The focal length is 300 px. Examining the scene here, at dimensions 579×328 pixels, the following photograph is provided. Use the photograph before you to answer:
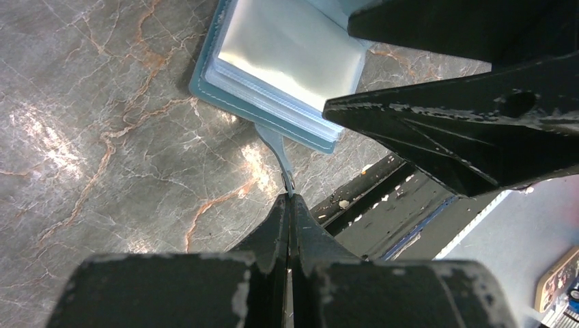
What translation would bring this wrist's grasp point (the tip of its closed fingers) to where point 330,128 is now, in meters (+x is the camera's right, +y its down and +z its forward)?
(0.024, -0.041, 0.035)

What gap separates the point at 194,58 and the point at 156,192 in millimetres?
78

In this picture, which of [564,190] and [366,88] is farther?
[564,190]

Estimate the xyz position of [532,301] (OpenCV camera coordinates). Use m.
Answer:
(0.429, 0.244, 0.527)

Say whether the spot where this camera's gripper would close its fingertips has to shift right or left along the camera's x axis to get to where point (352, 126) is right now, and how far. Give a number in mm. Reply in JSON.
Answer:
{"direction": "right", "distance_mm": 29}

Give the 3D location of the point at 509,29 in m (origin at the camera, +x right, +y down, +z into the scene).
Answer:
(0.099, -0.062, 0.134)

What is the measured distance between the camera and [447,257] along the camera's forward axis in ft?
1.115

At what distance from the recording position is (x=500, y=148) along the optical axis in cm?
11.8

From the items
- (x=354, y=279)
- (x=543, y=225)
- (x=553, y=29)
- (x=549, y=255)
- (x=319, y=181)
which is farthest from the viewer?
(x=549, y=255)

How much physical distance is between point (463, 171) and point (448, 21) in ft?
0.233

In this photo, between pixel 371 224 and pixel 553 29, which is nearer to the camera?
pixel 553 29

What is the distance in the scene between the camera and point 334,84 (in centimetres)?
17.8

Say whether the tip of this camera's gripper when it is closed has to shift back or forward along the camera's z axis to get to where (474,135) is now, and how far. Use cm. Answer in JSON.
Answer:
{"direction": "back", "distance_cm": 3.3}

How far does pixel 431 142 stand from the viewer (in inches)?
4.94

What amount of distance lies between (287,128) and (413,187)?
0.166m

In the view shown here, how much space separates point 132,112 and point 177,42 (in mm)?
44

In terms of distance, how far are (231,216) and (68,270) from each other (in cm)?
9.1

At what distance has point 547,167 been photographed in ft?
0.318

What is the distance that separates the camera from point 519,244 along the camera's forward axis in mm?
438

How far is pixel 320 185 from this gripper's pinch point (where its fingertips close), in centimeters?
8.1

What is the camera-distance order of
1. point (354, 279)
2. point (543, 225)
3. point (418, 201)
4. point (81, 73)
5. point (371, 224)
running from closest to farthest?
point (354, 279) < point (81, 73) < point (371, 224) < point (418, 201) < point (543, 225)

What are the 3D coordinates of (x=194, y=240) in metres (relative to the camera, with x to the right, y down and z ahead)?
(-0.063, 0.048, 0.187)

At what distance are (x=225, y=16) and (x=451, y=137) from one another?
0.130m

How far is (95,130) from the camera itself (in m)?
0.147

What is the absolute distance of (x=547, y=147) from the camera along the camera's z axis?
98mm

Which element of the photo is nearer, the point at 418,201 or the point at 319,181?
the point at 319,181

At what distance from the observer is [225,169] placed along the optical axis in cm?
18.6
